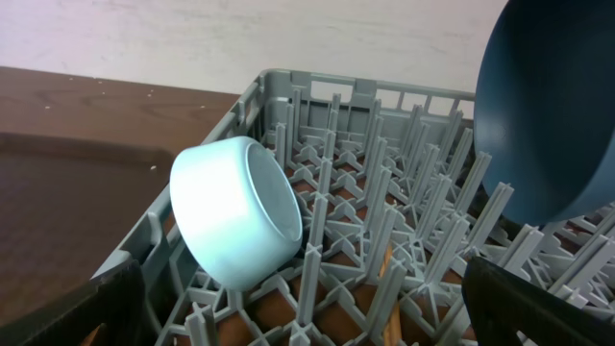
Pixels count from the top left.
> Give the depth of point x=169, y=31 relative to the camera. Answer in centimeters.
56.7
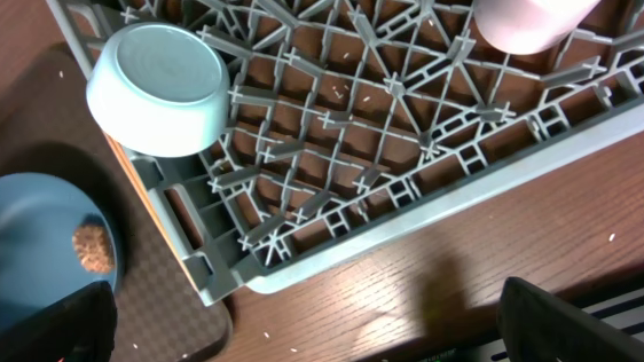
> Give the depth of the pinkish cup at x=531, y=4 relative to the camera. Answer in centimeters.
21.8
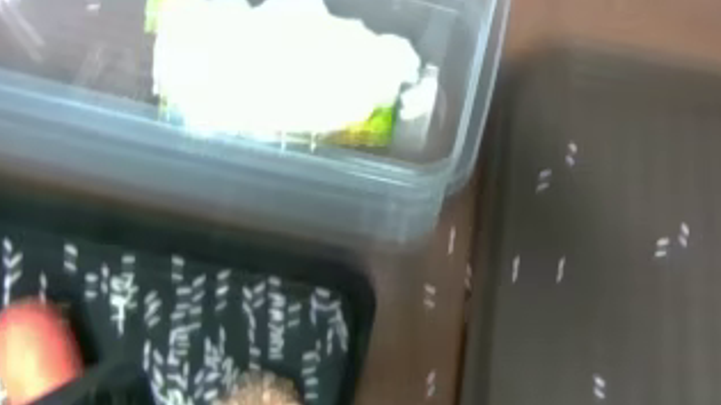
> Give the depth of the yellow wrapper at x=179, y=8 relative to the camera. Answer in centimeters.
39.6
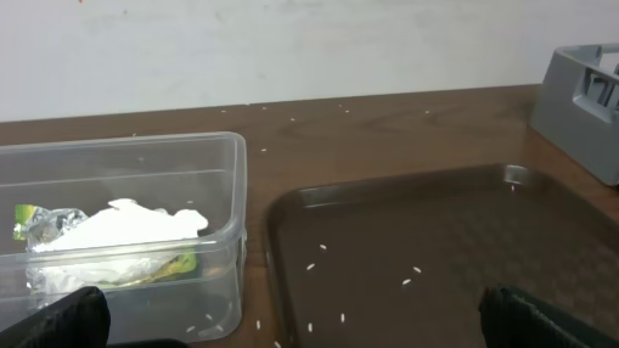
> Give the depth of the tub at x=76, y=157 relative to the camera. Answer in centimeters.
31.0
